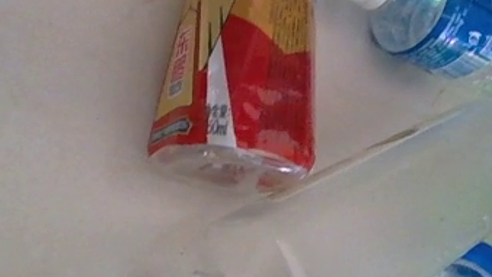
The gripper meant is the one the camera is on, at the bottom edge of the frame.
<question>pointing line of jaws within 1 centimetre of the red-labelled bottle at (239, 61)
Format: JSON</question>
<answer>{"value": false}</answer>
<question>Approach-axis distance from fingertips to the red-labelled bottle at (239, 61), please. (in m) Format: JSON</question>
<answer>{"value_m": 0.119}</answer>
